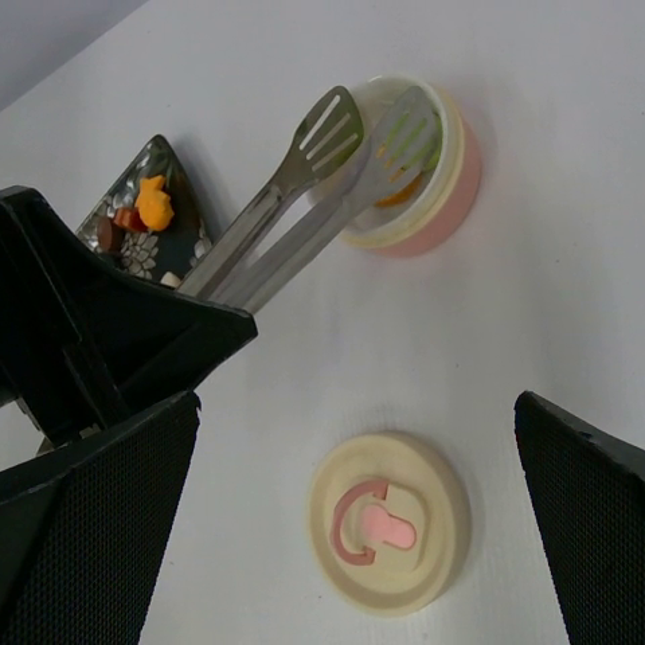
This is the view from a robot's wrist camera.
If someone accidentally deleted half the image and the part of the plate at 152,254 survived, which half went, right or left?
right
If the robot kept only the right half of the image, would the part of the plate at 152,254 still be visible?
no
